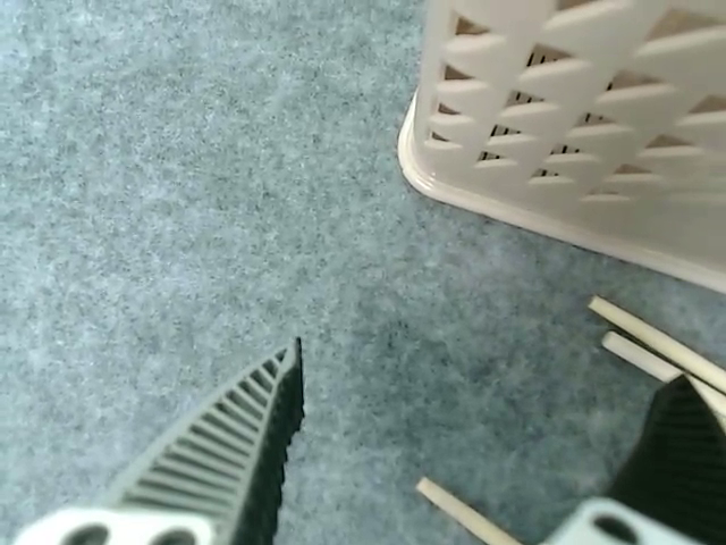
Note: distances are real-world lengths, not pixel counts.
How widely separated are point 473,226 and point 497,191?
0.045 feet

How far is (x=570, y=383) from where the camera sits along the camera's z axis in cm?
15.2

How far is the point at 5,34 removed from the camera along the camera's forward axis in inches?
7.08

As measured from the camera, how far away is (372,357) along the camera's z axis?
15.7 centimetres

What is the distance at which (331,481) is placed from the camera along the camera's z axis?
153mm

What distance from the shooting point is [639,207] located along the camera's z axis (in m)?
0.132

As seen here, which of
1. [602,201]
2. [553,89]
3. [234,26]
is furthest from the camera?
[234,26]

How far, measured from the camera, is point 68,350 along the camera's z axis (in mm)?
164

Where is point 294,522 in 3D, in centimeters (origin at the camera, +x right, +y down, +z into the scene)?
(-2.0, 7.3, 15.2)

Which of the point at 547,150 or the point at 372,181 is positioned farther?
the point at 372,181

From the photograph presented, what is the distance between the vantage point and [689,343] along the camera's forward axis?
15.0cm

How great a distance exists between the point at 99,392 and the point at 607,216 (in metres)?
0.161

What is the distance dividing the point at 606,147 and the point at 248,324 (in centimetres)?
11.0

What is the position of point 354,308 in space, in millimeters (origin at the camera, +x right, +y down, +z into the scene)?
(-2, 10, 159)

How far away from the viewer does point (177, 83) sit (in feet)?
0.568

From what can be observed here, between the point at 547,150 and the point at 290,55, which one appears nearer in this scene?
the point at 547,150

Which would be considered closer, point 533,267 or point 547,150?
point 547,150

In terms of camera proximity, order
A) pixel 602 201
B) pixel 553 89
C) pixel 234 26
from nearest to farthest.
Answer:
pixel 553 89 → pixel 602 201 → pixel 234 26

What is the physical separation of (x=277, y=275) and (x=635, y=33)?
0.114 meters

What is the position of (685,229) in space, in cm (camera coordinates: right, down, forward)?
(8.6, -1.2, 13.6)

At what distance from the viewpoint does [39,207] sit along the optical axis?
0.172 m

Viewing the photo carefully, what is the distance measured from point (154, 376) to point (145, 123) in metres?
0.084

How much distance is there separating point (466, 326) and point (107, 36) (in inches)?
6.14
